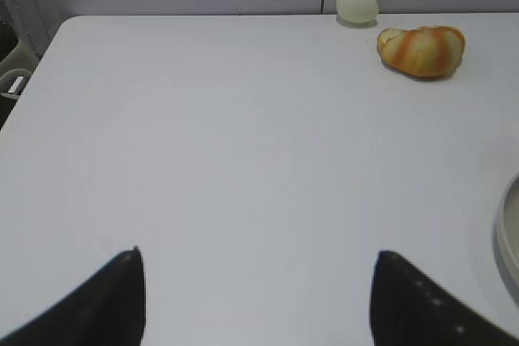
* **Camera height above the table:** 334 millimeters
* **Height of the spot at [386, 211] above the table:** 0 millimeters
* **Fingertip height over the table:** 225 millimeters
